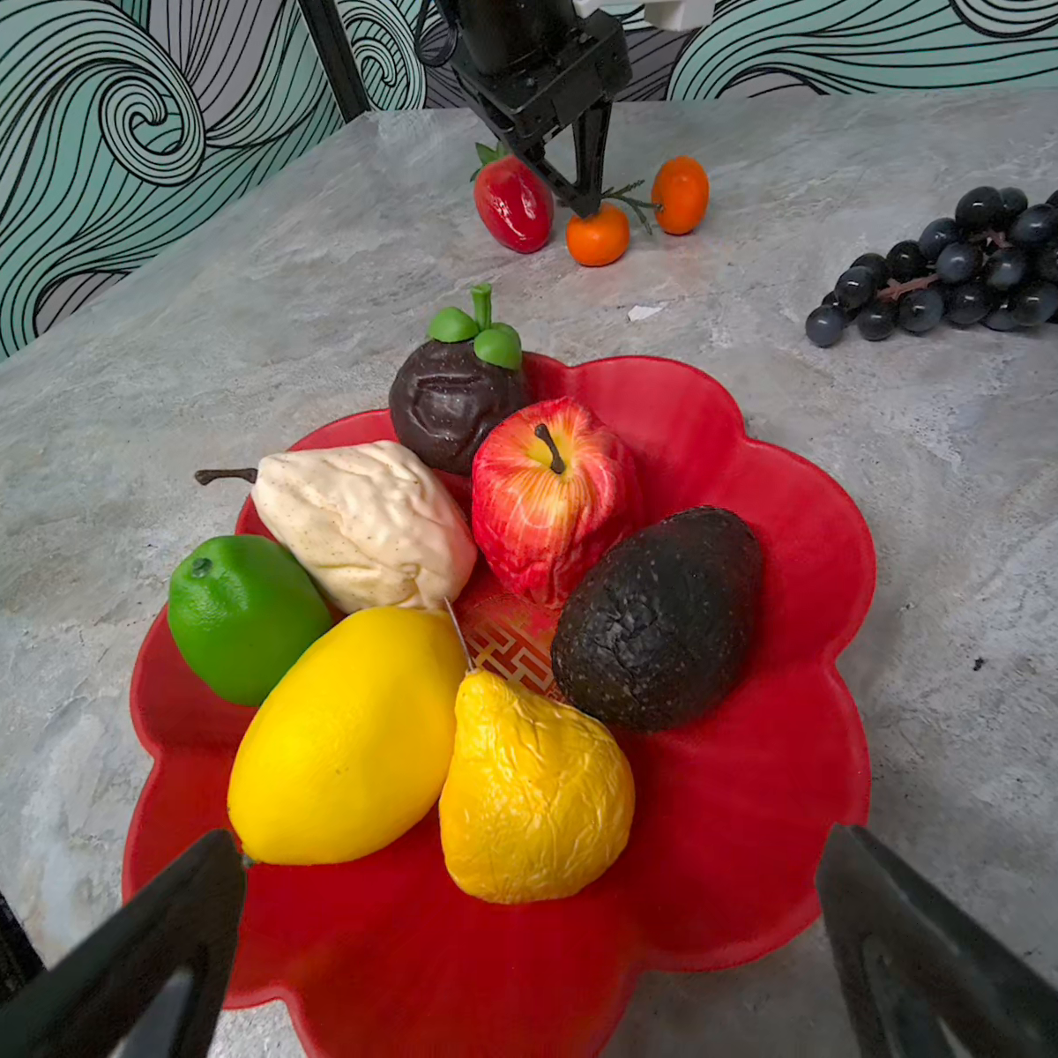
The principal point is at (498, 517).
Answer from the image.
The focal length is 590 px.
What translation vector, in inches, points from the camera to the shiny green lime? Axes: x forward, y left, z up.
(7.8, 3.7, -1.2)

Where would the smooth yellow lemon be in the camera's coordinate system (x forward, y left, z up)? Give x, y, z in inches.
(6.8, 2.1, -2.3)

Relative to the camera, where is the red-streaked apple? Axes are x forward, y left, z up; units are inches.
(7.9, -0.2, 0.3)

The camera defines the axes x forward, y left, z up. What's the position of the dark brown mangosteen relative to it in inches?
(9.2, 1.1, 1.7)

